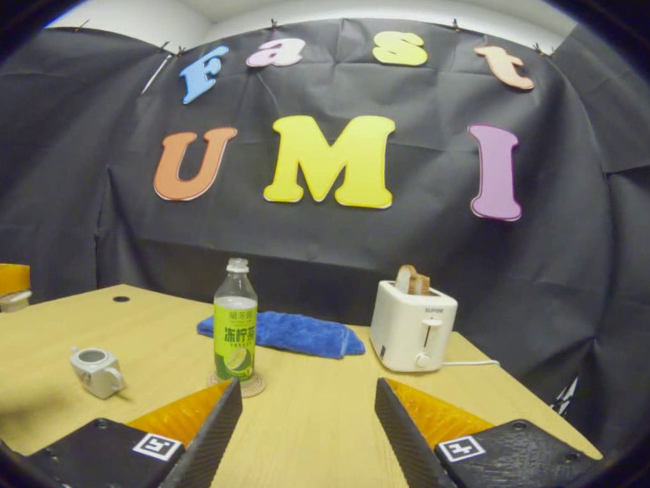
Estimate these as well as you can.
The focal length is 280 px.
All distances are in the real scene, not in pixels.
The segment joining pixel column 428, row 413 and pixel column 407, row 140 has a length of 756 mm.
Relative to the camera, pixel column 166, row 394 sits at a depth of 269 mm.
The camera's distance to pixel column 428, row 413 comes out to 93 mm.
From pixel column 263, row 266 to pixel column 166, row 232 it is 421 mm.
